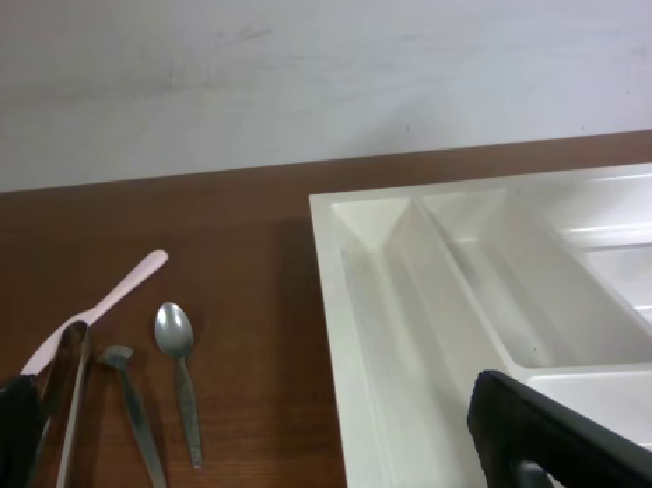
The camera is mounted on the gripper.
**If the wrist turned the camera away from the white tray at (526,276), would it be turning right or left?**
Left

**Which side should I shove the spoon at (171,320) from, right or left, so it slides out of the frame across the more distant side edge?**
Left

